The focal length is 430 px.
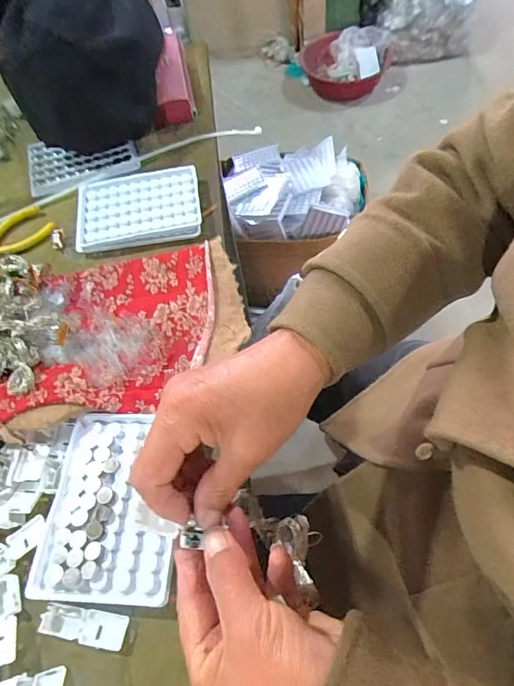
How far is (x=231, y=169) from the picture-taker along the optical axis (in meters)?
1.114

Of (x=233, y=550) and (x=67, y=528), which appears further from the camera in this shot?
(x=67, y=528)

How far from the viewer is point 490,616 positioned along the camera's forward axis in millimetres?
267

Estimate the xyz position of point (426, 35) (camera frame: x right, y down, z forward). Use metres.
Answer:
(0.672, -1.208, 1.744)

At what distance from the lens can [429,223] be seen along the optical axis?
0.280m

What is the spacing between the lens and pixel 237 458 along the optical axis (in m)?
0.236

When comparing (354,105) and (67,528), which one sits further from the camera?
(354,105)

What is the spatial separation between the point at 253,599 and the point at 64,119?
52.6 cm

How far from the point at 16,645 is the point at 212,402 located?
0.208 meters

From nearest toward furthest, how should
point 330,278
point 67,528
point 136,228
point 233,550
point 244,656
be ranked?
point 244,656
point 233,550
point 330,278
point 67,528
point 136,228

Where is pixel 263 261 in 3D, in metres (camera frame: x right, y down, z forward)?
(0.017, -0.192, 1.049)

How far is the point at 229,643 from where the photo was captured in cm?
20.3

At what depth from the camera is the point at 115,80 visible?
492 millimetres

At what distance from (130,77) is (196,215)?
0.601ft

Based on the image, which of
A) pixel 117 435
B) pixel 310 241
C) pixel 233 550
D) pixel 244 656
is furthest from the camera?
pixel 310 241

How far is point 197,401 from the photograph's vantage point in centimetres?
22.9

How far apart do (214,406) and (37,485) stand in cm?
18.9

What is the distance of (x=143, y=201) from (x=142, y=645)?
0.402m

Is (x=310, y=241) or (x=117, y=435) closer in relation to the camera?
(x=117, y=435)

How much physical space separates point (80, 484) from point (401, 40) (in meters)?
2.042

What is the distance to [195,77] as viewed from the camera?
0.604 metres

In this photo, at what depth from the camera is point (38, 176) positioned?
0.527 m

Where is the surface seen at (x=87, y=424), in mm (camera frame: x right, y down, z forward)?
(-133, 65, 346)
